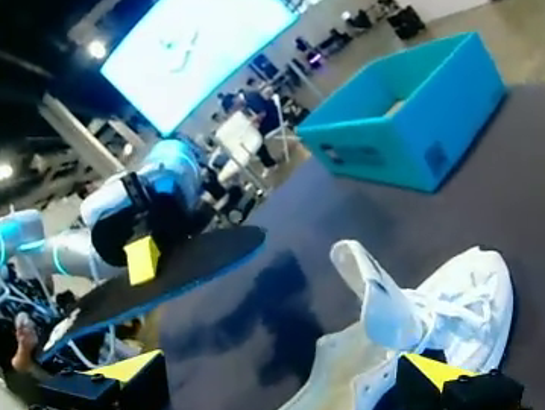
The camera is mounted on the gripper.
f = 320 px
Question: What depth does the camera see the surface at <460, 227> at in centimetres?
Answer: 36.1 cm

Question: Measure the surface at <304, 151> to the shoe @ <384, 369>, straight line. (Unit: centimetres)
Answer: 390.8 cm

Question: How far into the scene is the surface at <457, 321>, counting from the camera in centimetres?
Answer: 20.3 cm

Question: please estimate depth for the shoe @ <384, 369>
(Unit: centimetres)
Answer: 18.9 cm

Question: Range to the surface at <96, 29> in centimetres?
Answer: 431.1 cm

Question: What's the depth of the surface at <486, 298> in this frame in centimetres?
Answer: 20.1 cm

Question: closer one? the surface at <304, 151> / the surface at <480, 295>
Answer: the surface at <480, 295>

